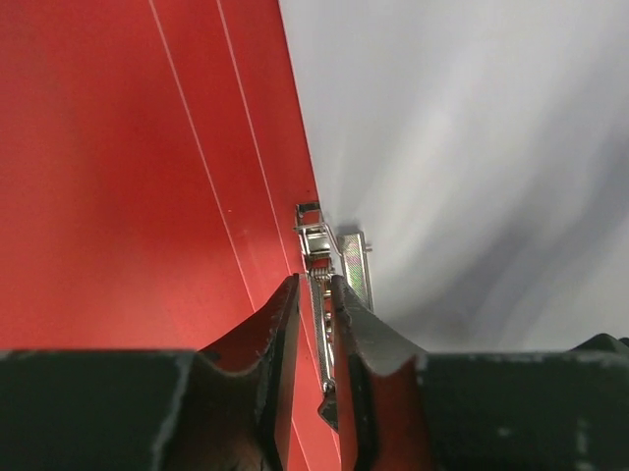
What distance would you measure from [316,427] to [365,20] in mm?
206

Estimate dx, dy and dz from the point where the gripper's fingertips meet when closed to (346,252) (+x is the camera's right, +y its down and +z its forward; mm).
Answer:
(14, -12, 14)

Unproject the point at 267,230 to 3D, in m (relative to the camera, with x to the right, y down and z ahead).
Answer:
(-0.020, -0.003, 0.156)

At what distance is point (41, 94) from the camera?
0.124 metres

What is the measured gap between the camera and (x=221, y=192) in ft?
0.485

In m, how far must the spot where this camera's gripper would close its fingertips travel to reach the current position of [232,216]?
0.042

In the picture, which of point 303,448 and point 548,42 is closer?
point 548,42

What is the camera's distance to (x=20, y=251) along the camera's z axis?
0.148 metres

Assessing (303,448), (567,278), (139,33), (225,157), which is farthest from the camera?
(303,448)

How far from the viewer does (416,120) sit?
13.9 cm

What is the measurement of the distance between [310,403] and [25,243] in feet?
0.508

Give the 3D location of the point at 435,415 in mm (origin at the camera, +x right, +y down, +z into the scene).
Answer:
(10, 15, 32)

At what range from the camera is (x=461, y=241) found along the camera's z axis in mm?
167

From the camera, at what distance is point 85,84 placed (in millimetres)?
125

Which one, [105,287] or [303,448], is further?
[303,448]

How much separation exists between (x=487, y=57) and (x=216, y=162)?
101 mm

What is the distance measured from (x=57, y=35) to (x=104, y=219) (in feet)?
0.205

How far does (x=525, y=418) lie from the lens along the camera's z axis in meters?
0.031

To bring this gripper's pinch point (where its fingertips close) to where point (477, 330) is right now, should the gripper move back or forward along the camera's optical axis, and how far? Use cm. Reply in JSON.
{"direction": "forward", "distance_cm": 4.5}

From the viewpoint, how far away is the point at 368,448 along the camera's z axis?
63 millimetres

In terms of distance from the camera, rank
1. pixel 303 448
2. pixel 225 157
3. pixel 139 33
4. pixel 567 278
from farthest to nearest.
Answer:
pixel 303 448, pixel 567 278, pixel 225 157, pixel 139 33

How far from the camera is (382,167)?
14.8cm

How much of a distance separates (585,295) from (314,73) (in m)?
0.163

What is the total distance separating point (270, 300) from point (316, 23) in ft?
0.299

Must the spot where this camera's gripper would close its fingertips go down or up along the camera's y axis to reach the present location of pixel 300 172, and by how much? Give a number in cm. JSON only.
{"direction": "up", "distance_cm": 4.3}

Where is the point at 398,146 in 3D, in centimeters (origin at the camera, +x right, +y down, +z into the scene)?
(3.0, -3.5, 14.4)
